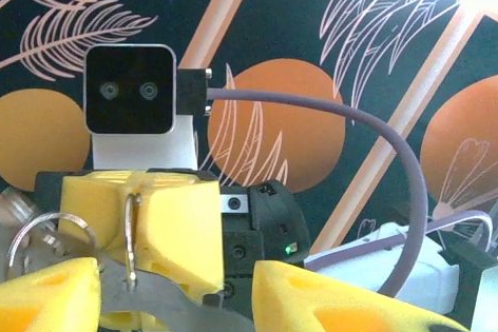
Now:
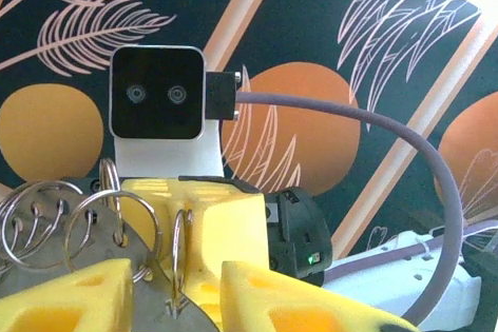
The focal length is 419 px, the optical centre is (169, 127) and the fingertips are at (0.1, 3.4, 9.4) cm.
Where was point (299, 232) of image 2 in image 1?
[276, 223]
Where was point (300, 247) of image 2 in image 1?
[276, 237]
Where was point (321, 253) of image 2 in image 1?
[298, 243]
